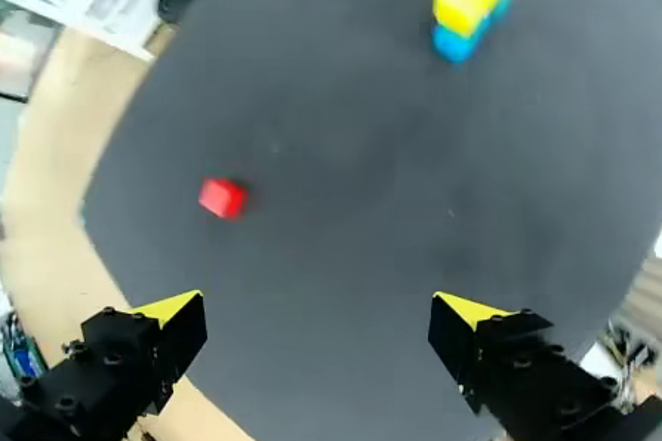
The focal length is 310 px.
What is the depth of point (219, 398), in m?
0.325
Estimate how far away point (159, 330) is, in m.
0.073
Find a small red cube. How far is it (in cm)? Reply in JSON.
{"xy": [222, 197], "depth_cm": 31.0}
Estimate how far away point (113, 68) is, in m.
1.548
